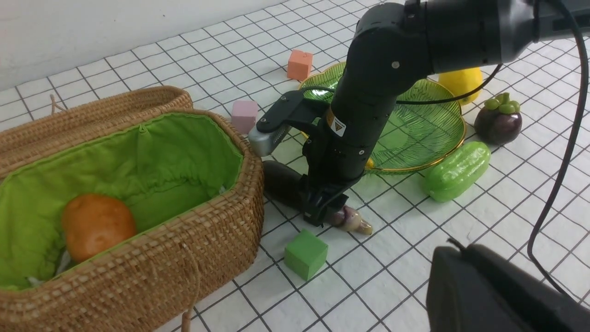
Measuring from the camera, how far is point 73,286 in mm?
316

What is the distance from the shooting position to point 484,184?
1.848 feet

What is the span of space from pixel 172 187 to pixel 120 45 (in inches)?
15.28

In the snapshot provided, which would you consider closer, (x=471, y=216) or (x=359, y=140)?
(x=359, y=140)

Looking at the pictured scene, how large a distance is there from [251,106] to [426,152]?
0.260 metres

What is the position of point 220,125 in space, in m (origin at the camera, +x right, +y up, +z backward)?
(-0.083, 0.049, -0.443)

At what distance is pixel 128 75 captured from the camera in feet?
2.312

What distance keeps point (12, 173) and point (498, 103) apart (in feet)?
1.938

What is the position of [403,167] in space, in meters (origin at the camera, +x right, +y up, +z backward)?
(0.145, 0.005, -0.574)

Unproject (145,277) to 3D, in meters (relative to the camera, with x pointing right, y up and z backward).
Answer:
(-0.126, -0.088, -0.346)

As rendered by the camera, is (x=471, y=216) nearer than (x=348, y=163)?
No

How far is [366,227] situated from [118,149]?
289mm

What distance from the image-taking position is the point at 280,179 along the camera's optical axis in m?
0.512

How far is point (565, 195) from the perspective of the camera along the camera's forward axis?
0.554m

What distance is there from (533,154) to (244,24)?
0.569m

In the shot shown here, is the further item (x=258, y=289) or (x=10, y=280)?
(x=258, y=289)

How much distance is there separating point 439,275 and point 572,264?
474mm

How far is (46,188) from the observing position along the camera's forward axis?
0.419 m

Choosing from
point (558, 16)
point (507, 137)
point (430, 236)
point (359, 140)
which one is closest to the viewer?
point (558, 16)

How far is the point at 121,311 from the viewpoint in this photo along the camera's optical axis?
0.355m

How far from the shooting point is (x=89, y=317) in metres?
0.336

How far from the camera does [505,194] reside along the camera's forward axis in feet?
1.810

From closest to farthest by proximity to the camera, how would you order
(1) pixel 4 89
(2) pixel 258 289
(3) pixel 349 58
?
(3) pixel 349 58 → (2) pixel 258 289 → (1) pixel 4 89
